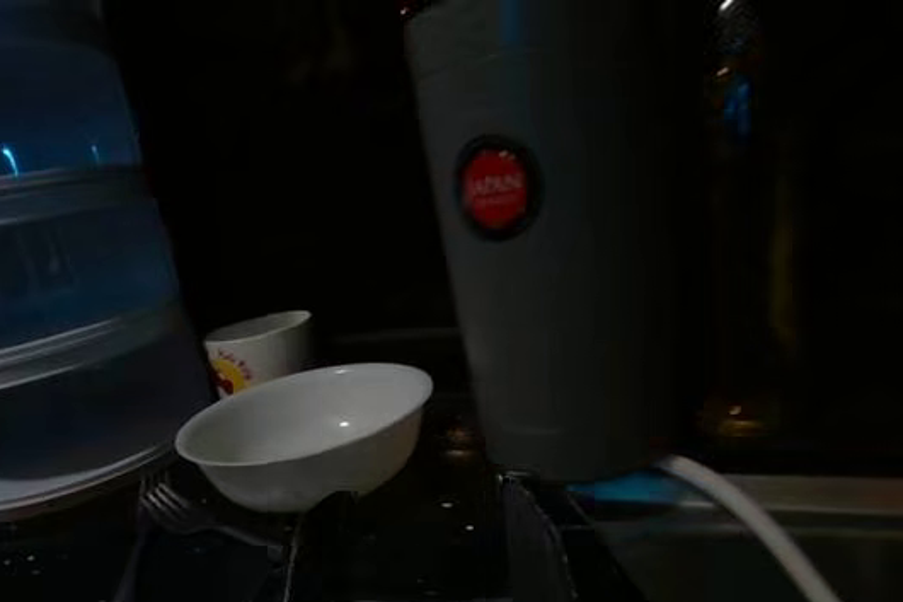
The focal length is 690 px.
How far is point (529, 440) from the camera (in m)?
0.37
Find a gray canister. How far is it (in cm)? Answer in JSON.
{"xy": [544, 94], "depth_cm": 30.5}
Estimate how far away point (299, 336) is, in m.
0.52
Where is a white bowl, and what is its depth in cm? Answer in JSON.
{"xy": [295, 439], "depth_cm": 46.1}
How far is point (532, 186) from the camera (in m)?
0.32
